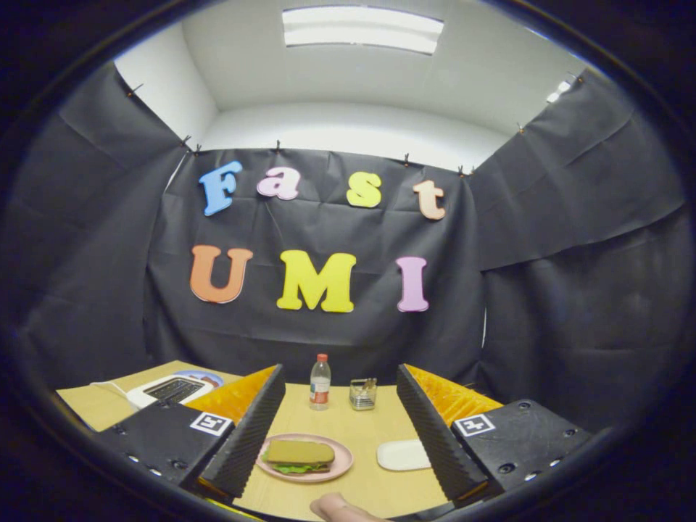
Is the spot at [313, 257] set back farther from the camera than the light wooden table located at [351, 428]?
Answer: yes
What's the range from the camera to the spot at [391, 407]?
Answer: about 641 mm
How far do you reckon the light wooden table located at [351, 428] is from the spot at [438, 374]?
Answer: about 690 mm
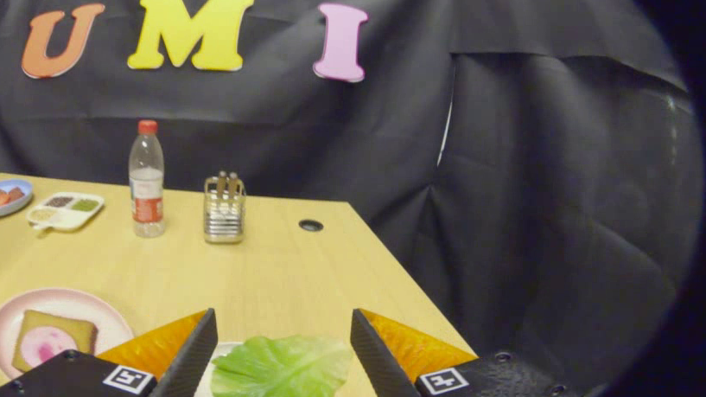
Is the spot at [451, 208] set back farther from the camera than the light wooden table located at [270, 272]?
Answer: yes
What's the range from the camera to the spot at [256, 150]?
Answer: about 785 mm
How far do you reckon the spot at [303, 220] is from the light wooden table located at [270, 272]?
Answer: about 238 mm
